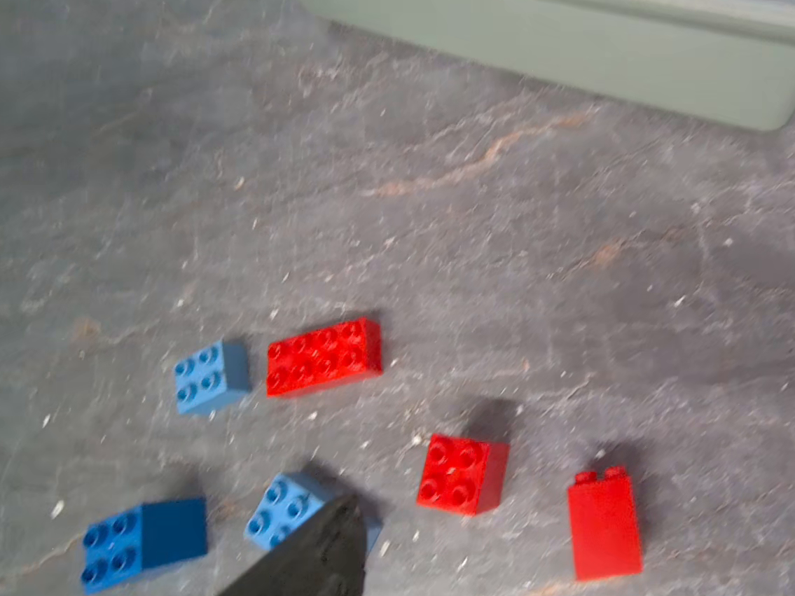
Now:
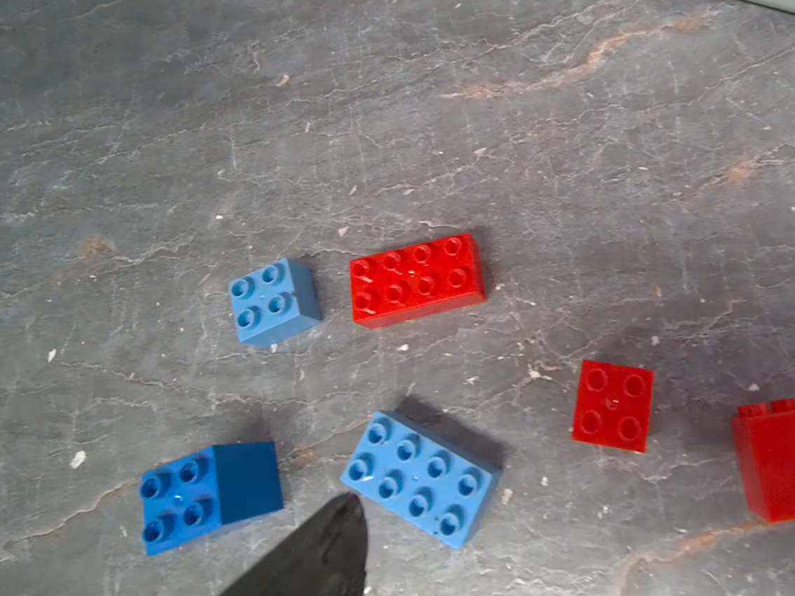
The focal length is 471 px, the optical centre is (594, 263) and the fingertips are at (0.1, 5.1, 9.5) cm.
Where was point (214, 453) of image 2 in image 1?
[142, 509]
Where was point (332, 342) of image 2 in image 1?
[257, 411]
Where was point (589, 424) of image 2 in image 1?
[427, 492]
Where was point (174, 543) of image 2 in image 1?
[106, 584]
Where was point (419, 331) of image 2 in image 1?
[326, 401]
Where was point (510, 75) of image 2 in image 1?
[420, 173]
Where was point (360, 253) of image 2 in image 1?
[283, 334]
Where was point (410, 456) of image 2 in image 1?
[297, 513]
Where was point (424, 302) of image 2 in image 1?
[324, 379]
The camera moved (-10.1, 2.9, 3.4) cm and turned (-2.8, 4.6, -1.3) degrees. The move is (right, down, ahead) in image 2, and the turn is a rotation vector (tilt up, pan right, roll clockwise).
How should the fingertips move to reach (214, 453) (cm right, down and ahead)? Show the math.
Match in image 1: (142, 509)
Lens distortion: small
With the camera's turn undone = (142, 509) rotated by (2.8, -4.6, 1.3) degrees = (70, 489)
Parallax in x = 70 - 214 = -144 px
Pixels from centre = 70 - 594 = -524 px
Depth = (focal length * move right - pixels from centre * move ahead) / parallax = (471 * (-10.1) - (-524) * 3.4) / (-144) = (-4757.1 - (-1781.6)) / (-144) = -2975.5 / (-144) = 20.7 cm
Right of the camera ~ -16.7 cm
Down from the camera ~ 7.8 cm
From the fingertips = (right, down, depth) - fingertips = (-16.7, 7.8, 20.7) - (0.1, 5.1, 9.5) = (-16.8, 2.7, 11.2) cm
Would closing now pinch that exact spot? no
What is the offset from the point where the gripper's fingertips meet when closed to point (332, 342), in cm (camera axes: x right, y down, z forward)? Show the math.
Match in image 1: (257, 411)
Lens distortion: small
With the camera's turn undone = (257, 411) rotated by (2.8, -4.6, 1.3) degrees = (198, 386)
Parallax in x = 198 - 332 = -134 px
Pixels from centre = 198 - 594 = -396 px
Depth = (focal length * move right - pixels from centre * move ahead) / parallax = (471 * (-10.1) - (-396) * 3.4) / (-134) = (-4757.1 - (-1346.4)) / (-134) = -3410.7 / (-134) = 25.5 cm
Right of the camera ~ -14.3 cm
Down from the camera ~ 4.0 cm
From the fingertips = (right, down, depth) - fingertips = (-14.3, 4.0, 25.5) - (0.1, 5.1, 9.5) = (-14.4, -1.1, 16.0) cm
Would closing now pinch that exact spot? no
